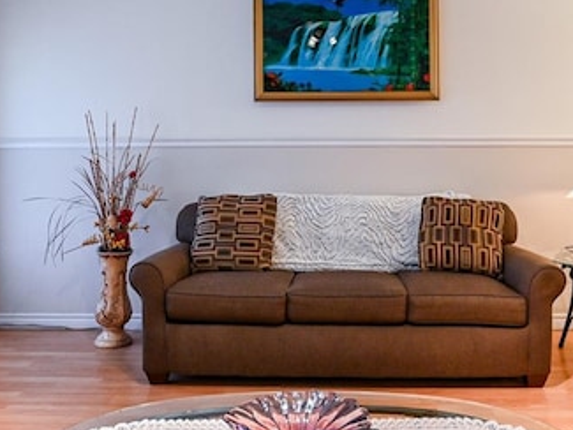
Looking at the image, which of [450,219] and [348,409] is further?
[450,219]

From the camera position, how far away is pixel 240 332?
350cm

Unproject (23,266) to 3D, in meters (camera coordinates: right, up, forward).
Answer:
(-1.67, -0.34, 4.81)

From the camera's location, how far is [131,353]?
416 cm

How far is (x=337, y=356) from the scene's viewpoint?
3.47 m

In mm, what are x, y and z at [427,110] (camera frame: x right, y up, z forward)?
(878, 650, 4557)

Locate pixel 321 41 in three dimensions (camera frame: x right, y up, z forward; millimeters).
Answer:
(220, 1060, 4555)

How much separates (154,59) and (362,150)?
4.65 ft

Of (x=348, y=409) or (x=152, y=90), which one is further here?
(x=152, y=90)

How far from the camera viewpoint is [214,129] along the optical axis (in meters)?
4.67

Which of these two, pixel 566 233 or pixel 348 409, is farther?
pixel 566 233

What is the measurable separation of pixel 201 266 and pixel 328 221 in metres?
0.78

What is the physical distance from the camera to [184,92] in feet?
15.4

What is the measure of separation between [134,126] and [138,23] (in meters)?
0.63

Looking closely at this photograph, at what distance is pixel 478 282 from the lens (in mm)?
3576

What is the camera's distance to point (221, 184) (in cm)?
467

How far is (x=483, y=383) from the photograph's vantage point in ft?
11.6

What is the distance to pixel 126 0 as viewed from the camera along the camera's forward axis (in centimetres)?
470

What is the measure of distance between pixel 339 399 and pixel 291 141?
298 cm

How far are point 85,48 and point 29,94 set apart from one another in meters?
0.46

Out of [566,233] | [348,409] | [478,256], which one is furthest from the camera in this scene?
[566,233]

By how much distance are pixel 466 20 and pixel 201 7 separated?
164cm

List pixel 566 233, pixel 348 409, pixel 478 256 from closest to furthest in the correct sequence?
1. pixel 348 409
2. pixel 478 256
3. pixel 566 233
